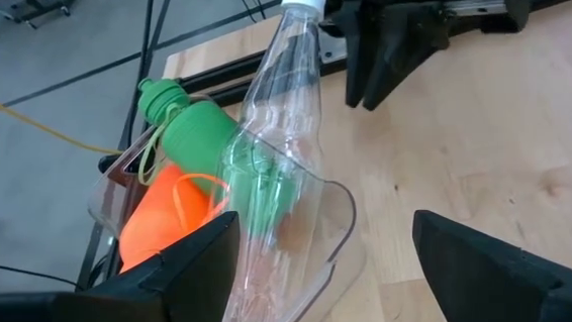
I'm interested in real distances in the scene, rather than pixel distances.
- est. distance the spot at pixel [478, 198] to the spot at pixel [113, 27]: 321cm.
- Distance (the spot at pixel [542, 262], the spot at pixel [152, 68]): 250cm.
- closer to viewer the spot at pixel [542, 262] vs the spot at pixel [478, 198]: The spot at pixel [542, 262].
